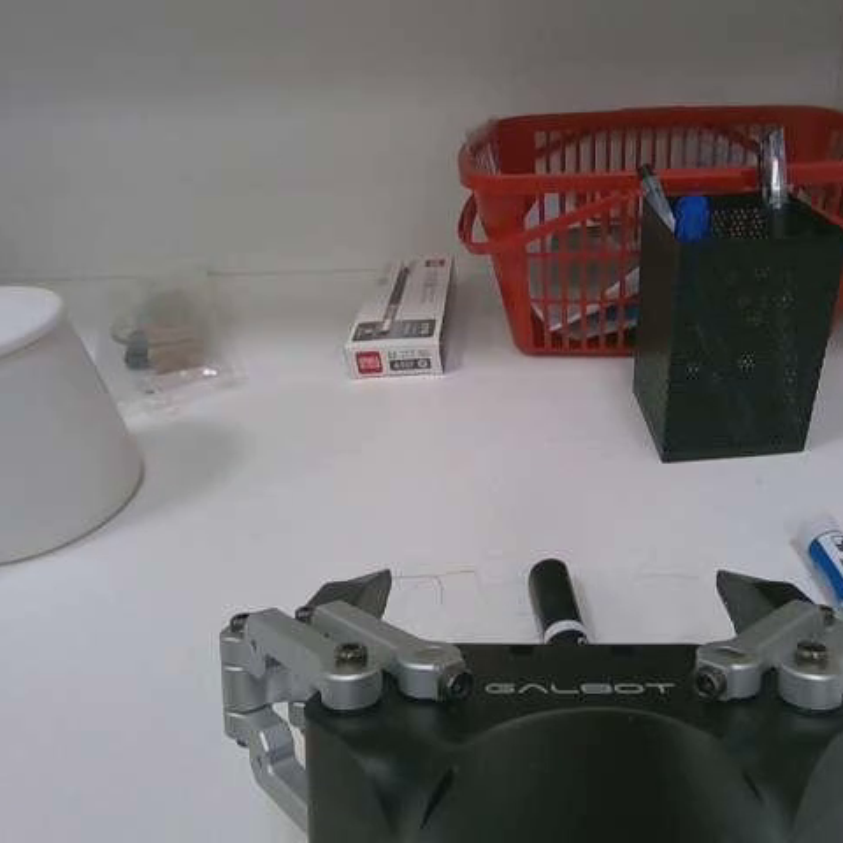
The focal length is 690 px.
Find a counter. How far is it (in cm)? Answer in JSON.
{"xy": [408, 473], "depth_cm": 33.7}
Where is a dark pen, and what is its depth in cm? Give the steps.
Location: (555, 608)
Edge pixels: (532, 610), (576, 598)
Apparent span = sqrt((576 - 532)^2 + (610 - 598)^2) = 46 px
Physical span: about 1.7 cm
Depth = focal length * physical span / apparent span = 690 * 1.7 / 46 = 25.5 cm
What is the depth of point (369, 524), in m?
0.31
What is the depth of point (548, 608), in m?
0.24
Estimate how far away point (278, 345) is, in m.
0.46
